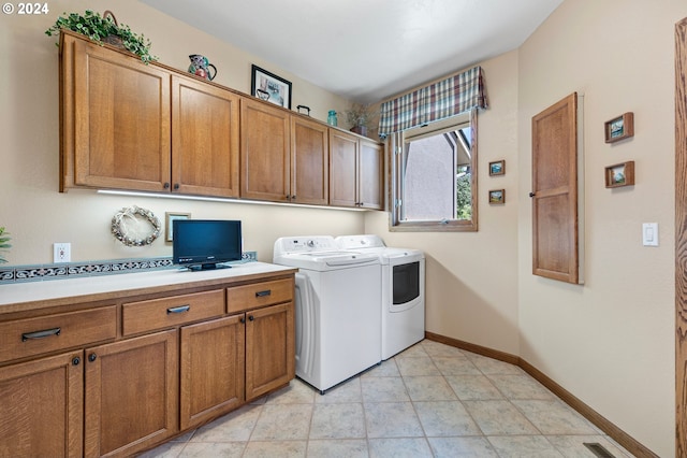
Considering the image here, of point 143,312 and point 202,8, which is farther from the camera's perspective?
point 202,8

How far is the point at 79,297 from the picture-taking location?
1200 millimetres

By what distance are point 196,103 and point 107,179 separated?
73cm

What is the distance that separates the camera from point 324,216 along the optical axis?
3145 mm

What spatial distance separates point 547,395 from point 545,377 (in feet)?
0.44

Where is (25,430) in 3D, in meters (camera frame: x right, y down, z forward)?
(-1.27, 0.80, 1.12)

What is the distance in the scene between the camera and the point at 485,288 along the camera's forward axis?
2617mm

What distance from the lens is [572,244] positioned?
5.94ft

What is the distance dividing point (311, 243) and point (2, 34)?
2.25 meters

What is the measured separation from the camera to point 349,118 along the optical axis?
3.36m

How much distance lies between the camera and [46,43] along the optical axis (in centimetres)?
159

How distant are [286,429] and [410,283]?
1.68m

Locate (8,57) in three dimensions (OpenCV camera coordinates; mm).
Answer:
(-1796, -917, 1497)

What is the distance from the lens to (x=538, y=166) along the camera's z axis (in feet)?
7.11

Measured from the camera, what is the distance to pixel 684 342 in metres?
1.23

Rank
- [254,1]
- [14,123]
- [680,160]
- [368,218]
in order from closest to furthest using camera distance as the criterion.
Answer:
1. [680,160]
2. [14,123]
3. [254,1]
4. [368,218]

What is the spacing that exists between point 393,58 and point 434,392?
2.80m

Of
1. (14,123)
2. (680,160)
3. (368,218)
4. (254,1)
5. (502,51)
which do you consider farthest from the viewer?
(368,218)

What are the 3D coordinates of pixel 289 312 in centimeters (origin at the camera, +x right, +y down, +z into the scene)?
(-39, 60, 202)

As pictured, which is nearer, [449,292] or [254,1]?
[254,1]

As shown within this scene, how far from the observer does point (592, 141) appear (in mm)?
1721

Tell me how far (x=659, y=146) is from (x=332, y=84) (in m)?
2.63

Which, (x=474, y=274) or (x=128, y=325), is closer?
(x=128, y=325)
